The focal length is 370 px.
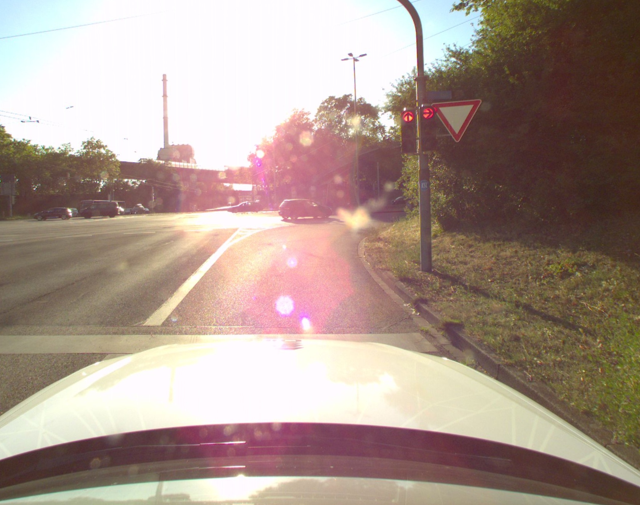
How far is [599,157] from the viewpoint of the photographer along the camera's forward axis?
7340 mm

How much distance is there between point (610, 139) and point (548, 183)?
1195 mm

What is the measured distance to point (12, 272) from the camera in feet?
24.9

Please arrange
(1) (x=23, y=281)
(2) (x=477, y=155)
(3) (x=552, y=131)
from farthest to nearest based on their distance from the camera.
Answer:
(2) (x=477, y=155)
(3) (x=552, y=131)
(1) (x=23, y=281)

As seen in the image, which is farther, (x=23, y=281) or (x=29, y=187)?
(x=29, y=187)

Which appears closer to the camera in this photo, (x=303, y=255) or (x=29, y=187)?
(x=303, y=255)

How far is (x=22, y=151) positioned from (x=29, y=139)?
8.78 ft

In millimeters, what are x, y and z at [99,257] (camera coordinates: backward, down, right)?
(-9832, 181, -6284)

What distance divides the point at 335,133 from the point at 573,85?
220 ft

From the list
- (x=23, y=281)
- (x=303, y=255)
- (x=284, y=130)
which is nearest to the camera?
(x=23, y=281)

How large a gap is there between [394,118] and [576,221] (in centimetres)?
646

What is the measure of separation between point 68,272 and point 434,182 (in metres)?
9.56

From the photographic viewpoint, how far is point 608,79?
683 centimetres

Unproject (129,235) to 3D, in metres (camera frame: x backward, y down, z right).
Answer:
(-15.86, -0.69, -8.70)

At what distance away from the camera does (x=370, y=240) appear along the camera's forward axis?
12.6 m

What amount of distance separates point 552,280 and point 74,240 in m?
16.1

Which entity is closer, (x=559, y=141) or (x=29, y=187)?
(x=559, y=141)

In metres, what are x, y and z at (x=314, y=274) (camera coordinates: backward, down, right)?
(-7.68, 0.42, -0.17)

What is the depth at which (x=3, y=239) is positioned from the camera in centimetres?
1509

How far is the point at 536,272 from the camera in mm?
6479

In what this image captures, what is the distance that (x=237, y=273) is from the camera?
304 inches

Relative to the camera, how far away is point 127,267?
831cm

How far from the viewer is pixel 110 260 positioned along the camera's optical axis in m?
9.23
